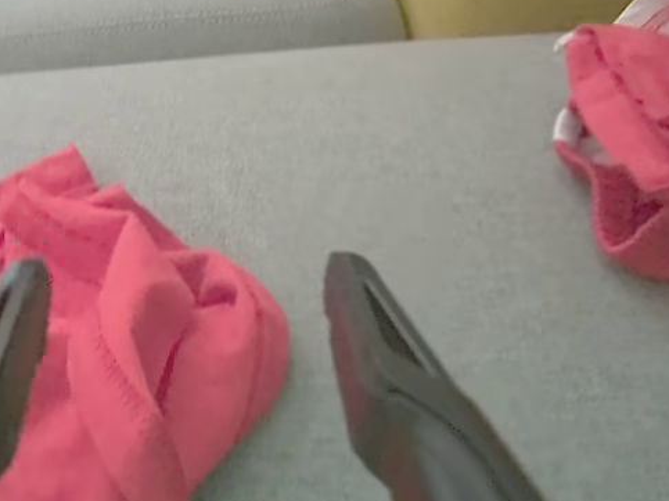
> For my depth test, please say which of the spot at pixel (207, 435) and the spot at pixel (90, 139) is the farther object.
The spot at pixel (90, 139).
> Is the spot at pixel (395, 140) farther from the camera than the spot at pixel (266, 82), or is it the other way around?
The spot at pixel (266, 82).
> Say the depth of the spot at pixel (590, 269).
11.3 inches.
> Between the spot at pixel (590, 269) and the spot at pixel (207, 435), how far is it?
6.5 inches.
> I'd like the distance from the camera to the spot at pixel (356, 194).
12.5 inches.
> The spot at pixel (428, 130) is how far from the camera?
14.2 inches.
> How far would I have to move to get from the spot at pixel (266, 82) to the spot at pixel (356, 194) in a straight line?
5.3 inches.
